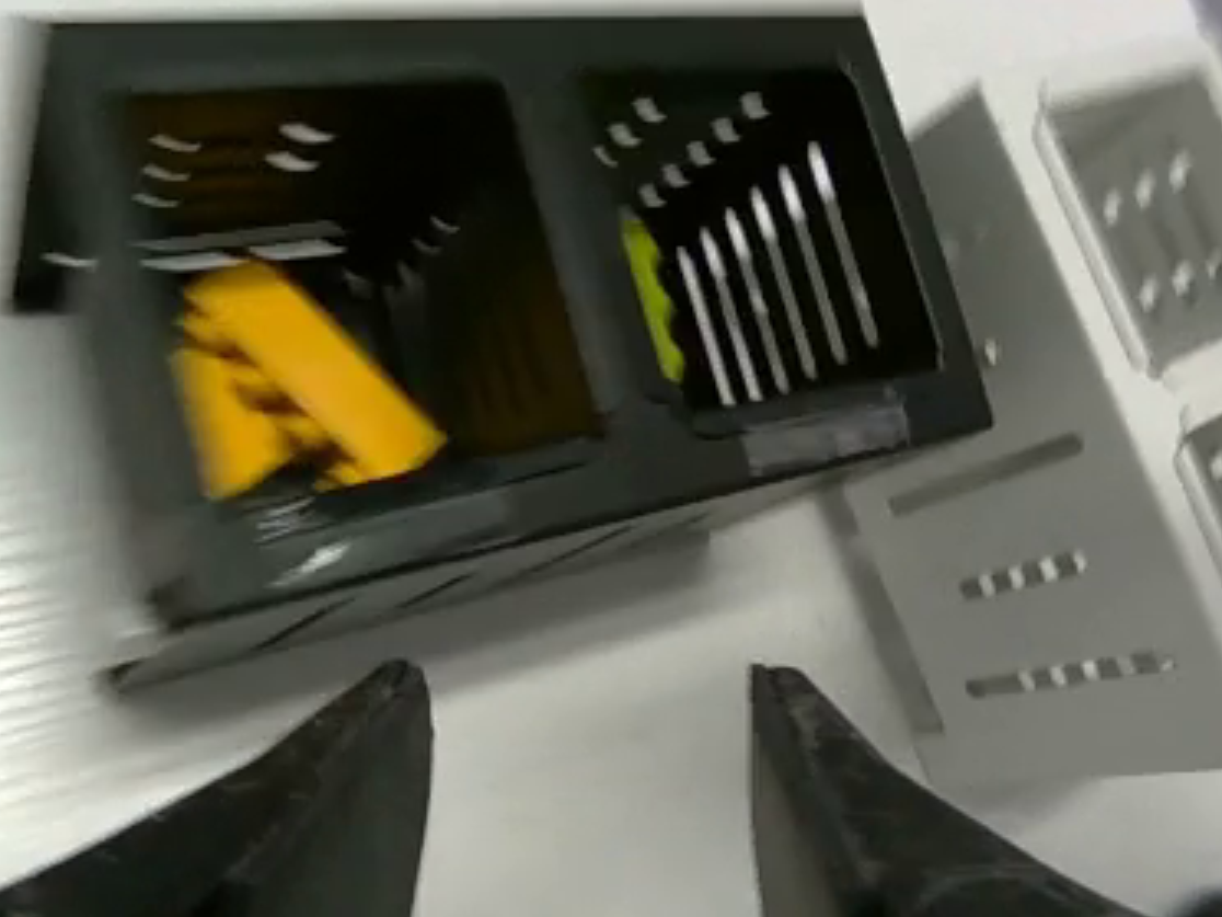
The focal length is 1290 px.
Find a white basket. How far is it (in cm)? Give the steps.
Pixel: (1157, 576)
Endpoints: (972, 96), (1221, 768)
Size in the image = √((1221 − 972)² + (768 − 96)²) = 717 px
Real size ≈ 18.6 cm
Depth = focal length × real size / size in the image = 1290 × 18.6 / 717 = 33.5 cm
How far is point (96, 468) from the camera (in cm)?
33.1
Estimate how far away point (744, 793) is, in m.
0.401
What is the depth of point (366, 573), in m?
0.224
